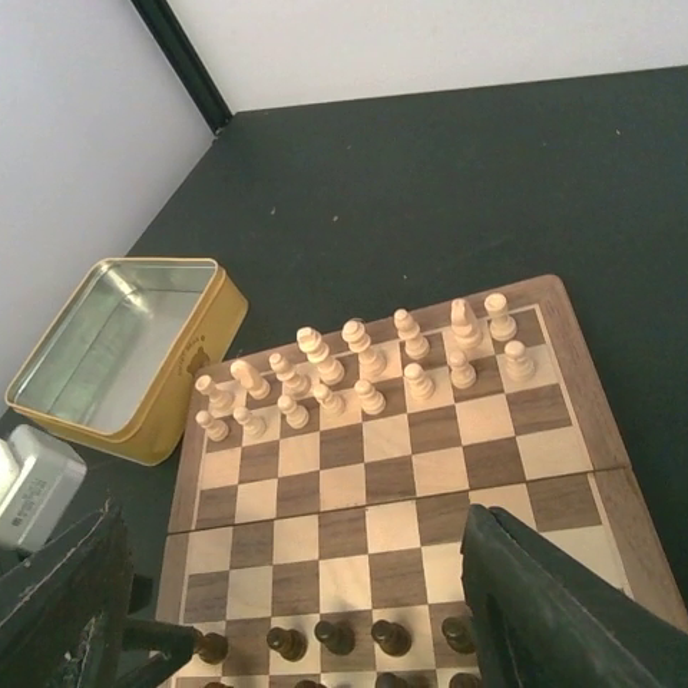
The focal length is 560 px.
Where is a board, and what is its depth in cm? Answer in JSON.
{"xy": [331, 519], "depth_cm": 34.3}
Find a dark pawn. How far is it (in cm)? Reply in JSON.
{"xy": [389, 634], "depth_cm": 27.2}
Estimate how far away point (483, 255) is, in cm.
44.4
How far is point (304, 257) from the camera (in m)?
0.542
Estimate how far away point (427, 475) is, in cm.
33.2
